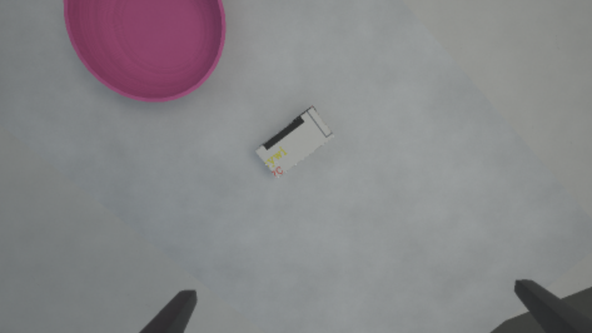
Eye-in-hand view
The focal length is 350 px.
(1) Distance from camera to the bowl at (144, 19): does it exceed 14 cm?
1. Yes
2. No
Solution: 1. Yes
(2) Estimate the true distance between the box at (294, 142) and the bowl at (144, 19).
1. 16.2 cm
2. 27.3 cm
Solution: 1. 16.2 cm
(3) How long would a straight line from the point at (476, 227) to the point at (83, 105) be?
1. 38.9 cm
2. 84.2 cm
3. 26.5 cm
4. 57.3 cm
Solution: 1. 38.9 cm
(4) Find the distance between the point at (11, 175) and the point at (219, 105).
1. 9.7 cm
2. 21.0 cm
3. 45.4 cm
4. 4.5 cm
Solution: 2. 21.0 cm
